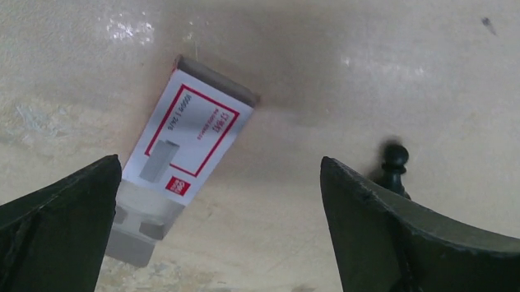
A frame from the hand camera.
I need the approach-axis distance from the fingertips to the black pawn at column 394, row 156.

approx. 12 mm

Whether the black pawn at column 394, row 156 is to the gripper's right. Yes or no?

yes

